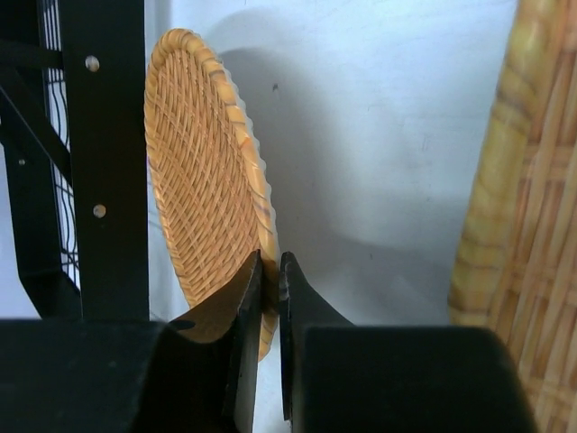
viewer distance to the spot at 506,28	108 millimeters.
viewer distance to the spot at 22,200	438 millimeters.
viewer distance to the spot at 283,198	190 millimeters.
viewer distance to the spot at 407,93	133 millimeters.
